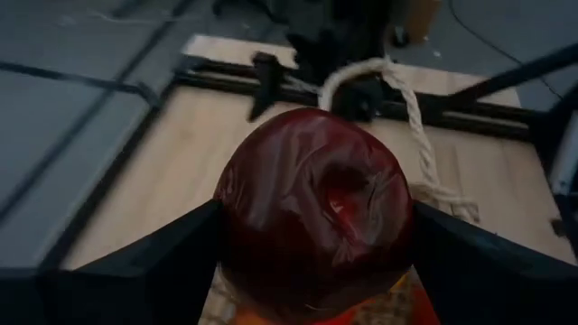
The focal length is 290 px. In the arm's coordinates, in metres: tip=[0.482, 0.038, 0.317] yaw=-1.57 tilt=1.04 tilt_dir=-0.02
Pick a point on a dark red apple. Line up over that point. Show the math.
Dark red apple: pixel (316, 208)
Where the gripper would land: (318, 216)
Error right in the image ~ -0.003 m
Error up in the image ~ -0.011 m, after correcting for the viewing angle (in raw pixels, the point is above the landing spot)
Image right, in the arm's axes = (cos(yaw), sin(yaw)) = (cos(-1.57), sin(-1.57)) = (0.001, -1.000)
Image up, in the arm's axes = (-sin(yaw), cos(yaw)) = (1.000, 0.001)
Move = error right * image right + error up * image up = -0.003 * (0.001, -1.000) + (-0.011) * (1.000, 0.001) = (-0.011, 0.003) m
Goal = tip + move = (0.482, 0.038) + (-0.011, 0.003) = (0.471, 0.041) m
Distance to move = sqrt((-0.011)**2 + 0.003**2) = 0.011 m
Already lined up (within 0.02 m)? 0.011 < 0.02, so yes
